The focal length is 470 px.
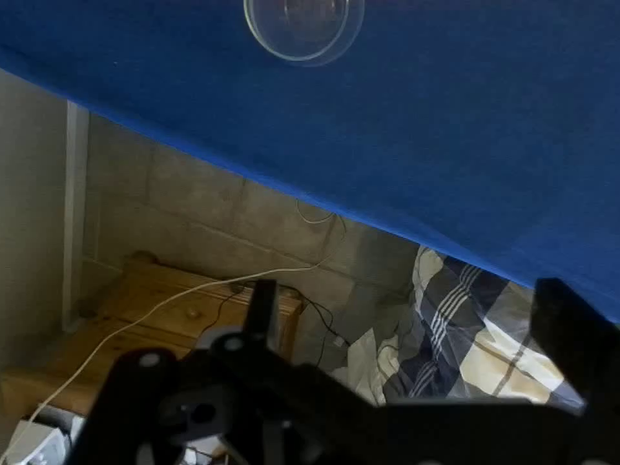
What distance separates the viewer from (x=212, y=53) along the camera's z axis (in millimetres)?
449

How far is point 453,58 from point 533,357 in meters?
0.635

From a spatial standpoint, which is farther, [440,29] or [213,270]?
[213,270]

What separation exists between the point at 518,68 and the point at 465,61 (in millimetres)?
47

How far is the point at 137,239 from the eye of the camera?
180.5 cm

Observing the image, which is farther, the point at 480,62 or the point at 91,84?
the point at 91,84

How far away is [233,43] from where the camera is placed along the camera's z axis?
44.3 centimetres

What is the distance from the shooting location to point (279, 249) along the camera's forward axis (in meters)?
1.724

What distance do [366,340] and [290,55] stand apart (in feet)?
3.533

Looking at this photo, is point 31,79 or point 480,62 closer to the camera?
point 480,62

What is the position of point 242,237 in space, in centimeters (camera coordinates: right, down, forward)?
(-24.4, 1.8, 172.0)

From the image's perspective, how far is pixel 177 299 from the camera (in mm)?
1677

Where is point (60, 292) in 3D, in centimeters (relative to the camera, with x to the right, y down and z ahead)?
(-94.3, 22.7, 180.9)

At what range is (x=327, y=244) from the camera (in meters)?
1.684

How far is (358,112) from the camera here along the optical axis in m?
0.458

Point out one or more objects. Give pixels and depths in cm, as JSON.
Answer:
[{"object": "cup", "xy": [302, 39], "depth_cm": 43.2}]

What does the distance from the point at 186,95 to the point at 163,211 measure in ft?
4.334

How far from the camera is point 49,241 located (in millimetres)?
1631
